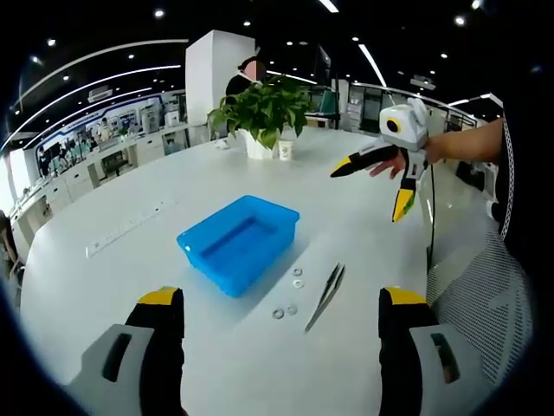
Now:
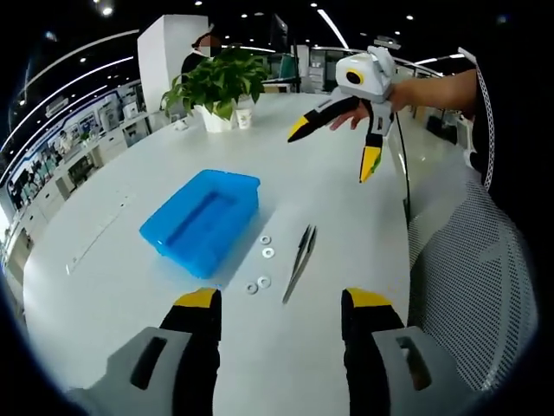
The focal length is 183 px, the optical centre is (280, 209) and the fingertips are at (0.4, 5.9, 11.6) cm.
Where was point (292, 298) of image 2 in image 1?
[315, 327]
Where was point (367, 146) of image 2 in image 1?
[401, 189]
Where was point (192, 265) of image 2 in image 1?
[223, 282]
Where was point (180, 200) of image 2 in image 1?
[220, 219]
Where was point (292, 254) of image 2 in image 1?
[320, 287]
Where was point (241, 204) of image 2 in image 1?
[278, 235]
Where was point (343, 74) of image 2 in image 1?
[384, 122]
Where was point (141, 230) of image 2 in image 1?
[178, 239]
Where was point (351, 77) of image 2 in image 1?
[391, 125]
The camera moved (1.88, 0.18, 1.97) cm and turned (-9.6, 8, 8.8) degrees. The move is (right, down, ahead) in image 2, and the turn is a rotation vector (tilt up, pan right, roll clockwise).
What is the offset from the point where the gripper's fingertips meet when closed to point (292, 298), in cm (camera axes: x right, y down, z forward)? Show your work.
In image 1: (315, 327)
Lens distortion: too large to triangulate
Estimated depth ≈ 19.1 cm
Right of the camera ≈ 1.4 cm
Down from the camera ≈ 10.1 cm
Offset = (right, down, depth) - fingertips = (1.4, 10.1, 19.1) - (0.4, 5.9, 11.6) = (1.0, 4.2, 7.5) cm
Is that point where the fingertips would close? no
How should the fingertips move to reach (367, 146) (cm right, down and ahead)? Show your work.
In image 1: (401, 189)
Lens distortion: too large to triangulate
Estimated depth ≈ 22.3 cm
Right of the camera ≈ 12.1 cm
Down from the camera ≈ -8.6 cm
Offset = (right, down, depth) - fingertips = (12.1, -8.6, 22.3) - (0.4, 5.9, 11.6) = (11.7, -14.5, 10.7) cm
Is that point where the fingertips would close? no
